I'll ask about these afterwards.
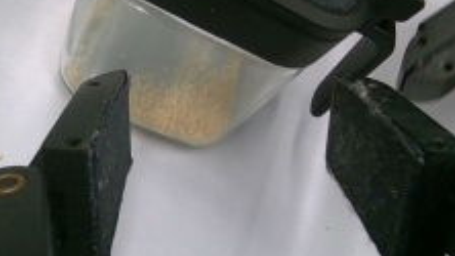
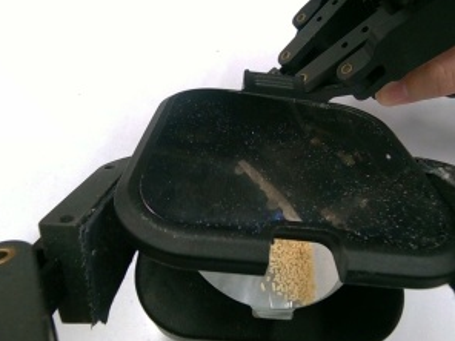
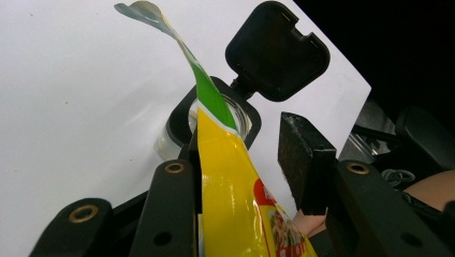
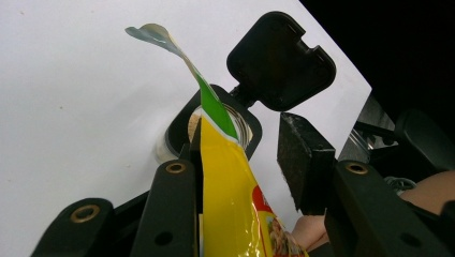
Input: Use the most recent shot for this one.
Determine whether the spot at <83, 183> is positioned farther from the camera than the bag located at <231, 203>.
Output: yes
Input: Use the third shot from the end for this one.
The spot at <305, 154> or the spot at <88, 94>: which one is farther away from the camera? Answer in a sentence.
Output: It's the spot at <88, 94>.
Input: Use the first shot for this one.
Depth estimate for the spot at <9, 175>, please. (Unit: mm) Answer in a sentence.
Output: That's 69 millimetres.
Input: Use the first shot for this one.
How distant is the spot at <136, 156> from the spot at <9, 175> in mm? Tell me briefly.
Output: Roughly 100 millimetres in a straight line.
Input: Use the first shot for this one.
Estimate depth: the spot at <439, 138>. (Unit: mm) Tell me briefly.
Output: Around 77 millimetres.
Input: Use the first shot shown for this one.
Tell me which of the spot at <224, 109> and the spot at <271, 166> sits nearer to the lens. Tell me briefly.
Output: The spot at <224, 109>, by the look of it.
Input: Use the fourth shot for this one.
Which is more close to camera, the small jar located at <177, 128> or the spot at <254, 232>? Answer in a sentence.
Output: The spot at <254, 232> is in front.
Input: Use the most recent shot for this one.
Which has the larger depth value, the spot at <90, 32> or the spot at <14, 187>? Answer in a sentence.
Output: It's the spot at <90, 32>.
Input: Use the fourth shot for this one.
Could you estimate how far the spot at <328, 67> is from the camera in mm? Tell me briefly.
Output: Roughly 169 millimetres.
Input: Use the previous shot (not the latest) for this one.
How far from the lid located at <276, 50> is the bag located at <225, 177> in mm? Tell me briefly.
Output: Around 141 millimetres, point to point.
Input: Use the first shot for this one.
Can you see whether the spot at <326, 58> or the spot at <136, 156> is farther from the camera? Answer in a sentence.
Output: It would be the spot at <326, 58>.
